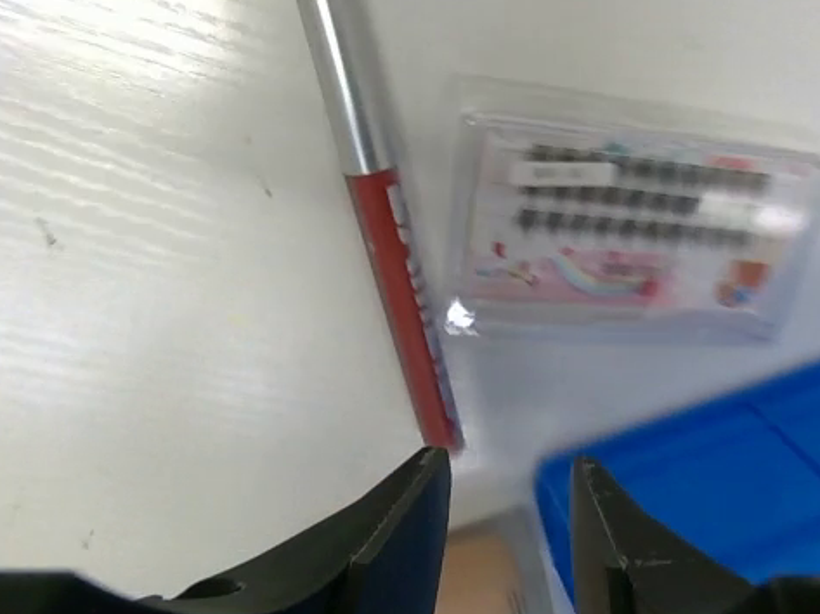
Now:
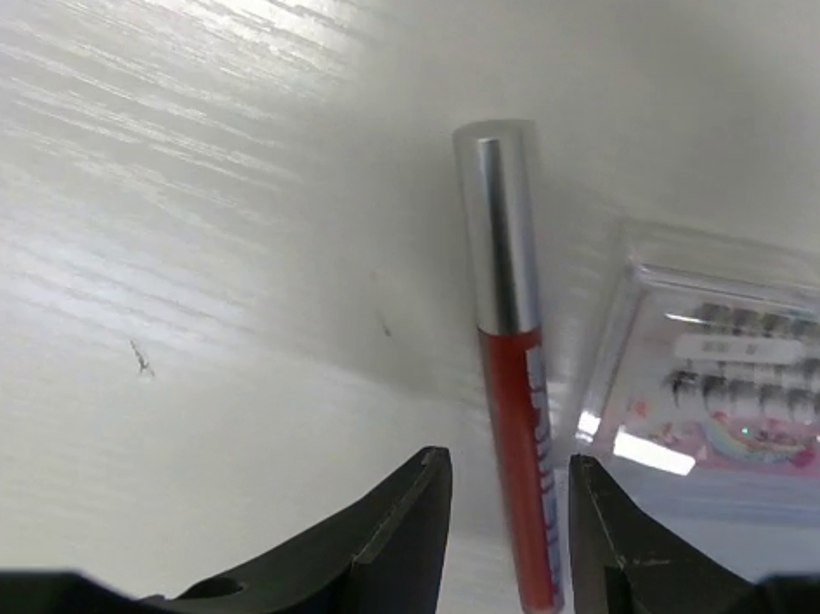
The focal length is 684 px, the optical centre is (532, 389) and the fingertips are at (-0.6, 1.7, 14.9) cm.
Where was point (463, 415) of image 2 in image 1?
[345, 260]
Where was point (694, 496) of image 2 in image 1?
[562, 334]
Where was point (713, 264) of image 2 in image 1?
[535, 111]
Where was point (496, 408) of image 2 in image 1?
[372, 249]
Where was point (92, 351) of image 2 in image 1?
[0, 229]
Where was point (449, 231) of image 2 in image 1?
[307, 88]
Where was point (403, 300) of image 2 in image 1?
[276, 161]
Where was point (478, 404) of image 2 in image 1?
[356, 250]
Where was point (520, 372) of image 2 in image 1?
[385, 209]
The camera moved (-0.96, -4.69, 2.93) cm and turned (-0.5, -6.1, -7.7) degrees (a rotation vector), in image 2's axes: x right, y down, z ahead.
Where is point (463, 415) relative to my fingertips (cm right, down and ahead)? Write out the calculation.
In image 1: (345, 260)
Lens distortion: small
With the camera's turn undone = (345, 260) rotated by (0.5, 6.1, 7.7) degrees = (440, 238)
Disparity in y = 238 - 415 = -177 px
Pixels from centre = 238 - 389 = -151 px
Depth = (focal length * move down - pixels from centre * move ahead) / disparity = (684 * (-4.69) - (-151) * 2.93) / (-177) = (-3207.96 - (-442.43)) / (-177) = -2765.53 / (-177) = 15.6 cm
Right of the camera = (x - centre x) * depth / focal length = (463 - 532) * 15.6 / 684 = -1.6 cm
Down from the camera = (y - centre y) * depth / focal length = (415 - 389) * 15.6 / 684 = 0.6 cm
From the fingertips = (right, down, depth) - fingertips = (-1.6, 0.6, 15.6) - (-0.6, 1.7, 14.9) = (-1.0, -1.1, 0.7) cm
Is that point where the fingertips would close? maybe
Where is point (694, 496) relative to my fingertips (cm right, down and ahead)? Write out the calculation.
In image 1: (562, 334)
Lens distortion: small
With the camera's turn undone = (562, 334) rotated by (0.5, 6.1, 7.7) degrees = (643, 337)
Disparity in y = 337 - 496 = -159 px
Pixels from centre = 337 - 389 = -52 px
Depth = (focal length * move down - pixels from centre * move ahead) / disparity = (684 * (-4.69) - (-52) * 2.93) / (-159) = (-3207.96 - (-152.36)) / (-159) = -3055.6 / (-159) = 19.2 cm
Right of the camera = (x - centre x) * depth / focal length = (694 - 532) * 19.2 / 684 = 4.5 cm
Down from the camera = (y - centre y) * depth / focal length = (496 - 389) * 19.2 / 684 = 3.0 cm
From the fingertips = (right, down, depth) - fingertips = (4.5, 3.0, 19.2) - (-0.6, 1.7, 14.9) = (5.1, 1.3, 4.3) cm
Is that point where the fingertips would close? no
